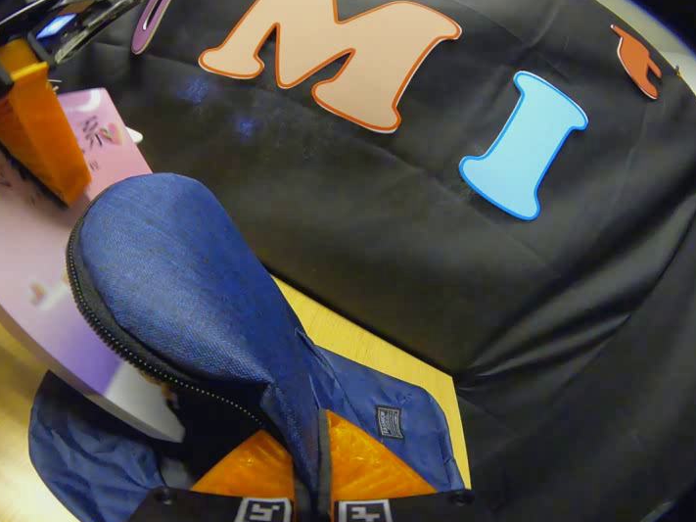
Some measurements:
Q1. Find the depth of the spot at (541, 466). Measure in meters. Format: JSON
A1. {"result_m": 0.50}

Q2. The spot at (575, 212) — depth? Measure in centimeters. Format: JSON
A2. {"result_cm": 45}

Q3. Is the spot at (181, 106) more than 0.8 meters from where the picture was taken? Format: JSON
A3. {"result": false}

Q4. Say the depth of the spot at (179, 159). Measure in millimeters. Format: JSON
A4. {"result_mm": 528}

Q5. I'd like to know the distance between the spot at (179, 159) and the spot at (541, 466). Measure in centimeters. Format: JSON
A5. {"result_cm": 114}

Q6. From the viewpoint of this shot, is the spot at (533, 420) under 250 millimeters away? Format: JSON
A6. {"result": false}

